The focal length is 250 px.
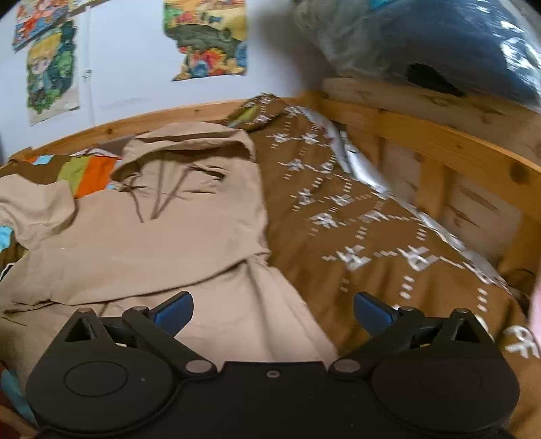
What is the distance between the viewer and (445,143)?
0.289 metres

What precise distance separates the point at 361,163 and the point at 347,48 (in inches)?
9.45

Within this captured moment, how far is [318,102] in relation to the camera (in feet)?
2.267

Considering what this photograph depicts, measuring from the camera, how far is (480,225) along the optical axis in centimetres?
27.8

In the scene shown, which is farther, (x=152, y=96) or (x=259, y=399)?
(x=152, y=96)

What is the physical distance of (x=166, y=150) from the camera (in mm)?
506

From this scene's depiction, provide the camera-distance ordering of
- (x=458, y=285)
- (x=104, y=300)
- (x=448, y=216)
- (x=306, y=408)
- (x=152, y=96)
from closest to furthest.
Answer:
(x=306, y=408)
(x=458, y=285)
(x=104, y=300)
(x=448, y=216)
(x=152, y=96)

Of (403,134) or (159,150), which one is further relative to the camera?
(159,150)

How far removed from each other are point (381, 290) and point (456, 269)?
0.251 ft

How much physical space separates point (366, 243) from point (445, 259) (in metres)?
0.092

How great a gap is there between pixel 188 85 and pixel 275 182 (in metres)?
0.501

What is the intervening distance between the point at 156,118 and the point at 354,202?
0.628 m

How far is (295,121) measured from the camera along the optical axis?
54.7cm

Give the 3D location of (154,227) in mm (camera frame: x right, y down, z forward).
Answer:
(-228, -11, 444)

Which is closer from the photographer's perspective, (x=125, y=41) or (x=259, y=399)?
(x=259, y=399)

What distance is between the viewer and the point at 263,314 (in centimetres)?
24.3

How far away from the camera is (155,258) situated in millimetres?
371

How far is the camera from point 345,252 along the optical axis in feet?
0.908

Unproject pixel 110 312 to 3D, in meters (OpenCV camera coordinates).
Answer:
(-0.214, 0.103, 0.269)

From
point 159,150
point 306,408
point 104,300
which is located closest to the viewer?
point 306,408

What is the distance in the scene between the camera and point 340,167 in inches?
19.10

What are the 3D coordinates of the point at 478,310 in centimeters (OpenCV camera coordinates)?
(16.7, 6.3, 15.1)

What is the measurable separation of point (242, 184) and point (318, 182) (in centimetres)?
13.6
